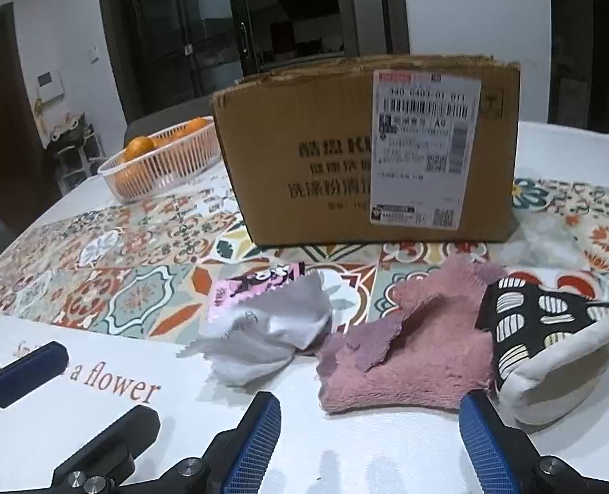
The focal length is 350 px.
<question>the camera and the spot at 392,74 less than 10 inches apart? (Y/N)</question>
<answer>Y.</answer>
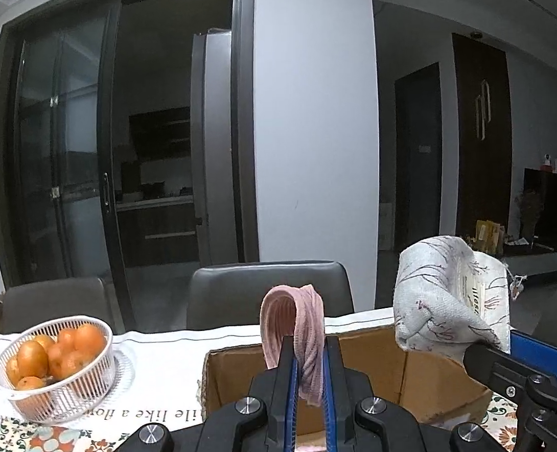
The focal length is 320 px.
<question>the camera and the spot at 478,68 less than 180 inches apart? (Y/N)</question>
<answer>Y.</answer>
